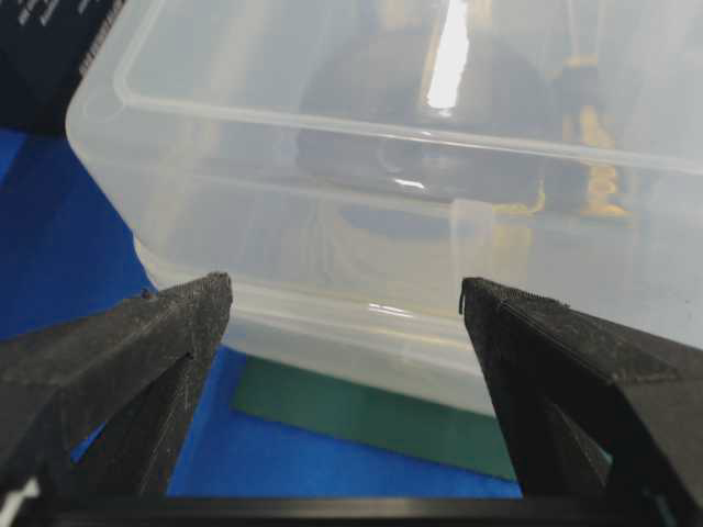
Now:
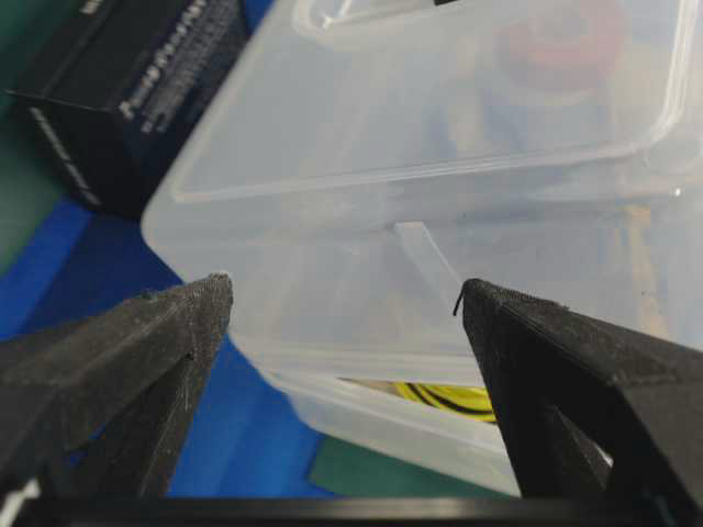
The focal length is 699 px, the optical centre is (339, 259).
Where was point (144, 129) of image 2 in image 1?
[21, 19]
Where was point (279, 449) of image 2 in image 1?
hidden
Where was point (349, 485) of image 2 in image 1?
[279, 409]
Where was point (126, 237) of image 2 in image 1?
[22, 152]
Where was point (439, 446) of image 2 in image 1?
[369, 360]
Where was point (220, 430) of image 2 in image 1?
hidden
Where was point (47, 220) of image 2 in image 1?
out of view
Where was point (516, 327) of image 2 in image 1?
on the gripper
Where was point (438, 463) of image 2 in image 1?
[373, 380]
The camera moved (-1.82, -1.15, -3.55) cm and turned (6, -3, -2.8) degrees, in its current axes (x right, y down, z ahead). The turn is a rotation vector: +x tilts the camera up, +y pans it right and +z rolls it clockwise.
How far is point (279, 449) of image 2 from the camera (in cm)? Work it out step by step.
Match in image 1: hidden, so can't triangulate
Depth ≈ 32.3 cm
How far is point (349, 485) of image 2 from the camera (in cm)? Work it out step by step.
Match in image 1: (279, 409)
Lens distortion: small
With the camera's turn undone = (279, 409) rotated by (-6, 3, 2.8) degrees = (305, 485)
Parallax in x = 305 - 349 = -44 px
Pixels from centre = 305 - 339 = -34 px
Depth = (focal length × move right - pixels from centre × move ahead) / parallax = (699 × (-1.82) - (-34) × (-3.55)) / (-44) = (-1272.18 - 120.7) / (-44) = -1392.88 / (-44) = 31.7 cm
